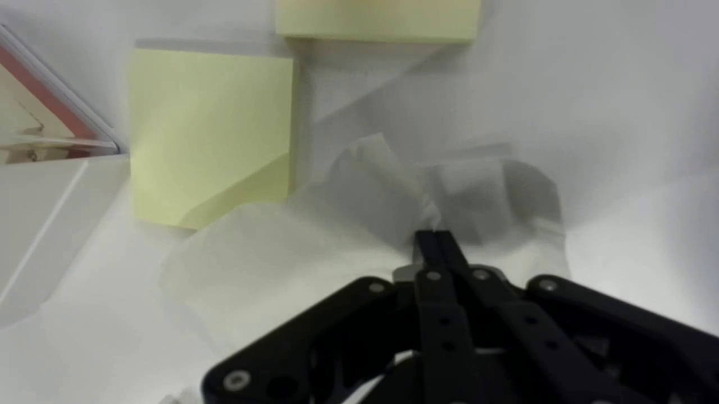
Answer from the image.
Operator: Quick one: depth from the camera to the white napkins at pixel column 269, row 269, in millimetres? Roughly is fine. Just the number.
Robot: 181
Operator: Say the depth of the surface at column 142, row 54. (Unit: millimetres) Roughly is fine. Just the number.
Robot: 176
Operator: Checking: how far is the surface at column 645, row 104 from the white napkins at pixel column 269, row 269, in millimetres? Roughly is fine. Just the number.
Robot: 159
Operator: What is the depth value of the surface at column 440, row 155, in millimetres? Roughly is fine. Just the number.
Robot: 167
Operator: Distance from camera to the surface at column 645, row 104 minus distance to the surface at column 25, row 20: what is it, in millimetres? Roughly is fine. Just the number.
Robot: -48
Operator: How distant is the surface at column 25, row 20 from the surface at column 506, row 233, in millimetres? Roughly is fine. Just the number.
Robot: 240
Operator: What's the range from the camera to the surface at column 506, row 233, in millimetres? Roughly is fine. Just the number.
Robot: 166
